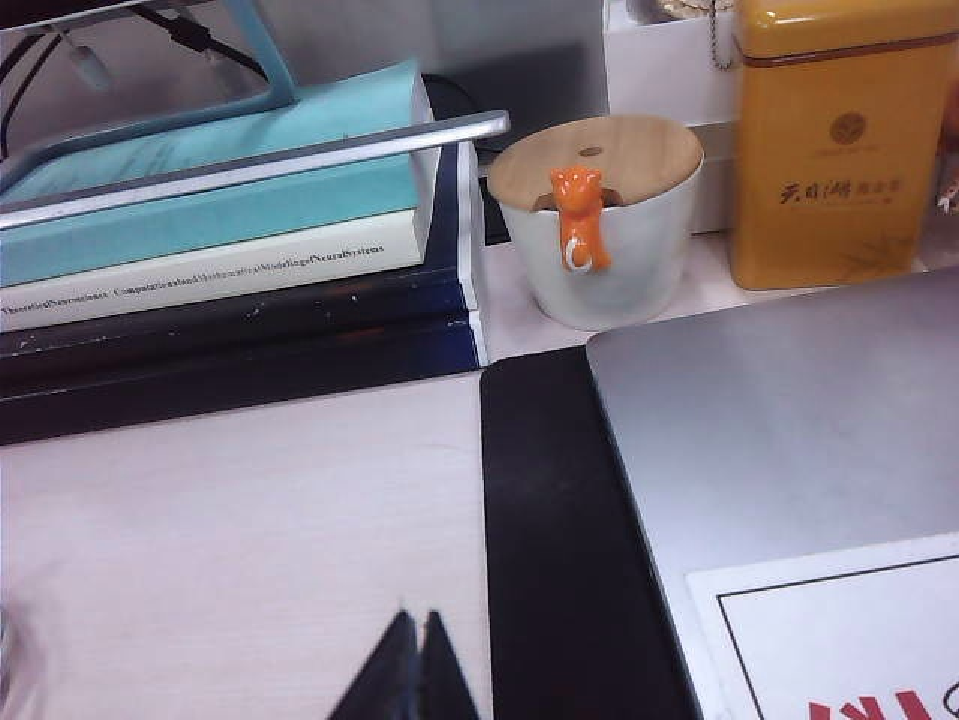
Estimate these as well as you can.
Operator: Guess how far the laptop near column 794, row 435 is from the lens. (Unit: cm) Reply in plain English.
Robot: 24.8 centimetres.
Operator: lateral offset of the laptop near column 794, row 435 from the gripper fingers? (Unit: cm) Reply in plain English.
Robot: Close to 11.7 centimetres right.
Operator: right shift needed to reach the yellow tin near column 832, row 143? (Y/N)
Robot: Y
Operator: What's the approach distance from the fingertips to the yellow tin near column 832, row 143? (Unit: cm) Reply in plain English.
Robot: Roughly 25.3 centimetres.
